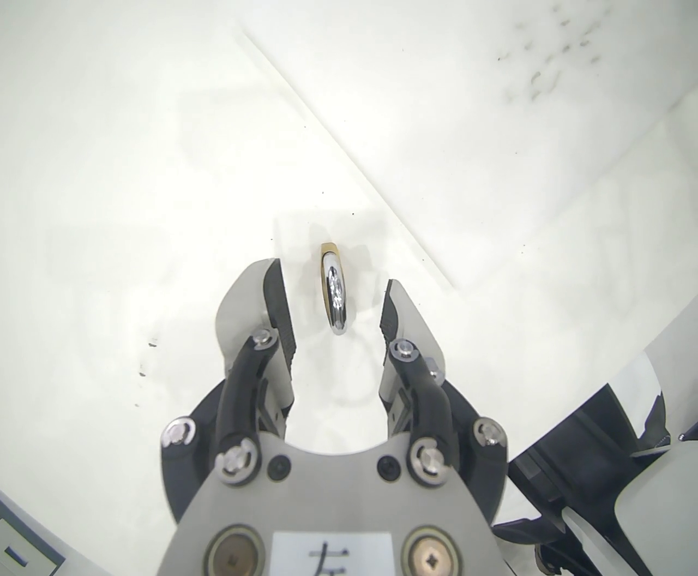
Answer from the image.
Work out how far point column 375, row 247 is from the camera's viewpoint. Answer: About 6 inches.
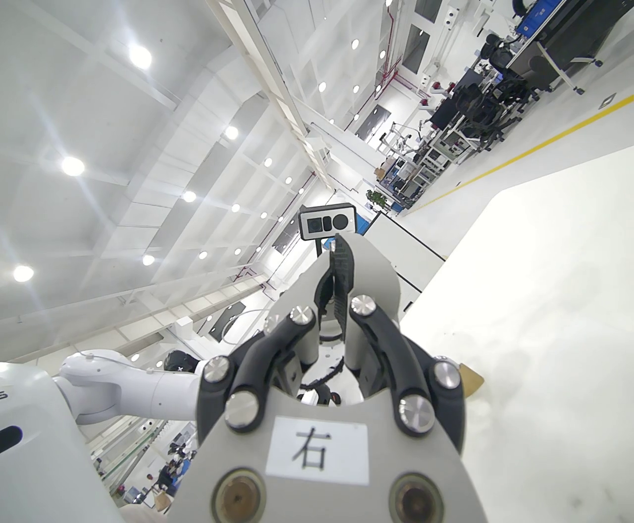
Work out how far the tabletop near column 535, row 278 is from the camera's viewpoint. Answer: About 12 inches.
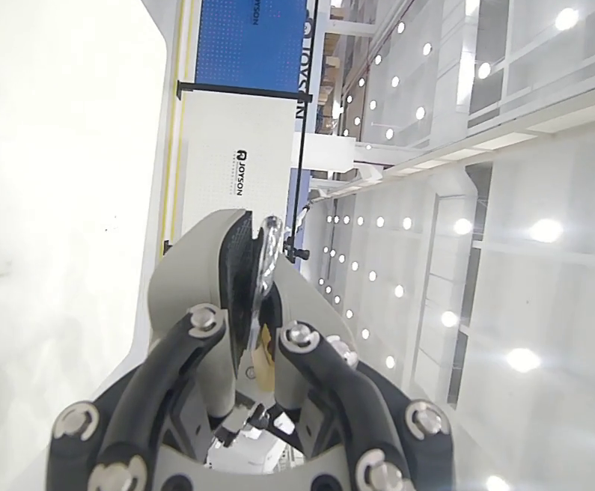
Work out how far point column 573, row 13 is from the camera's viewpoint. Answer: About 246 inches.
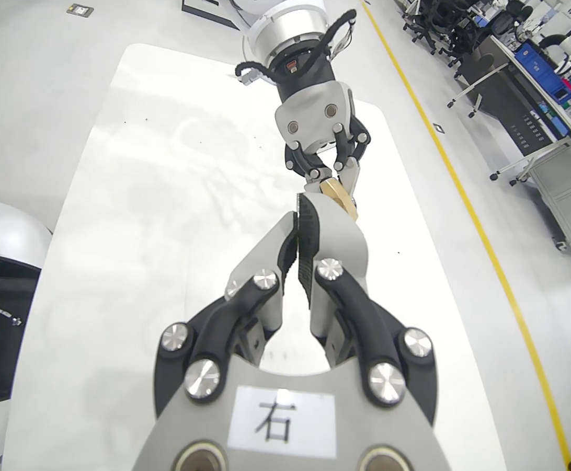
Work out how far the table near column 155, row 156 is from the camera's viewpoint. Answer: About 14 inches.
